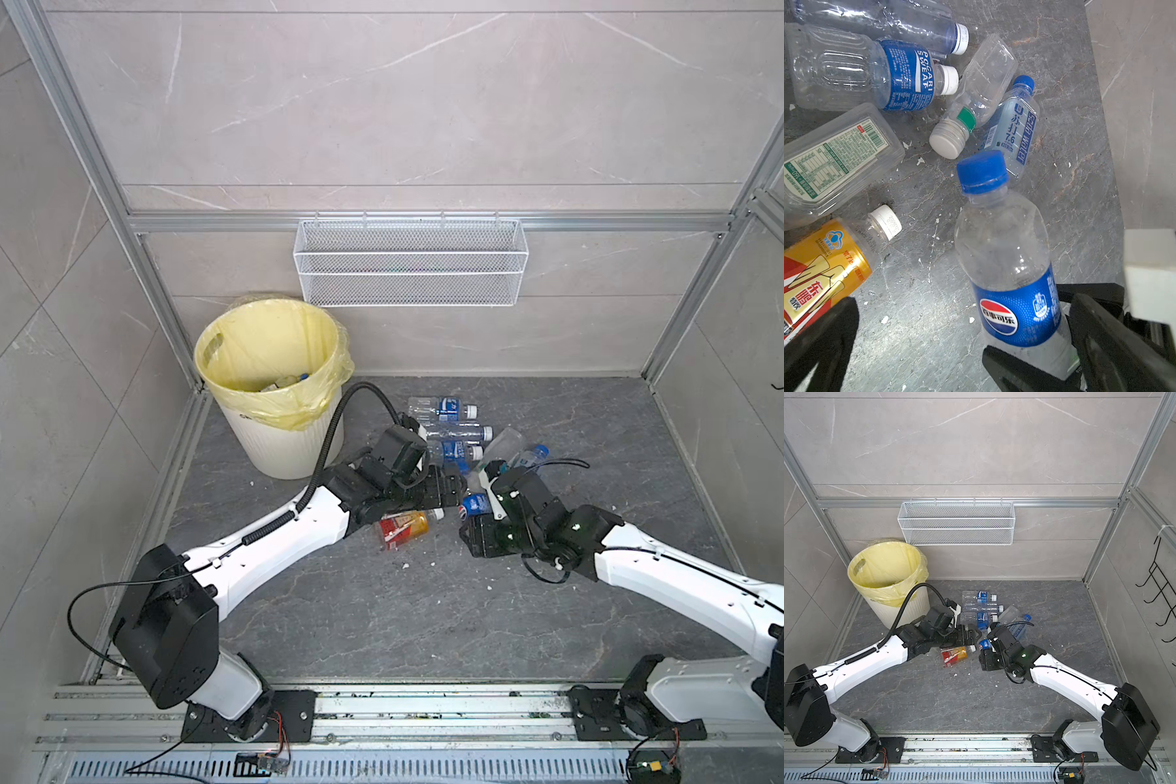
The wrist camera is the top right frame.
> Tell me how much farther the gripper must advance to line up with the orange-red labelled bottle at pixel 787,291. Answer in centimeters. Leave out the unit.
4.4
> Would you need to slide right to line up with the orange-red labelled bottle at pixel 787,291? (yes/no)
No.
